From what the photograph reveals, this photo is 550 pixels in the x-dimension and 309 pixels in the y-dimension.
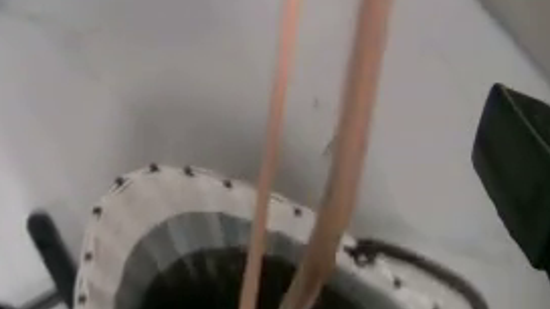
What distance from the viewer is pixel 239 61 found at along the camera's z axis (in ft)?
3.773

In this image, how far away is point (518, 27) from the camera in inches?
47.02

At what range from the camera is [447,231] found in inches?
44.41

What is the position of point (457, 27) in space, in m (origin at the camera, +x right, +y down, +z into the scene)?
(0.321, -0.230, 1.217)

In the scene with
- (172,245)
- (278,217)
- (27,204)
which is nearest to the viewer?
(278,217)

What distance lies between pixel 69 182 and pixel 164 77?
24.3cm

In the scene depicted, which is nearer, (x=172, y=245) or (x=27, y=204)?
(x=172, y=245)

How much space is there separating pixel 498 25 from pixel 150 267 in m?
0.782

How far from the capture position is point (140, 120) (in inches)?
43.15

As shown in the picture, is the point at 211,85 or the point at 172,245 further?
the point at 211,85

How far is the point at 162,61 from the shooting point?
44.30 inches

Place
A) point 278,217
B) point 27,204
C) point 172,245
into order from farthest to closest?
point 27,204 > point 172,245 > point 278,217

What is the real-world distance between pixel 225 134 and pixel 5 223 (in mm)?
395

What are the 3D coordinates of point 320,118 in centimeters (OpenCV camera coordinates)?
(7.3, -6.4, 115.5)

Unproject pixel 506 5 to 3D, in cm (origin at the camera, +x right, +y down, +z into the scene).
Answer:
(39.6, -26.3, 119.1)

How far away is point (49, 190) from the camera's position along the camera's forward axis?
104.6cm

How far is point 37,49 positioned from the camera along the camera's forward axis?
1.093 meters

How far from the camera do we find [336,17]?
3.921ft

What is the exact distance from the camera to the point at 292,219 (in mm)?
661

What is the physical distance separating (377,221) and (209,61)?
392 mm

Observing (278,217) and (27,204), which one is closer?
(278,217)

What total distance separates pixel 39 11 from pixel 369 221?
67.5 cm

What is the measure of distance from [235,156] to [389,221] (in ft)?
0.900
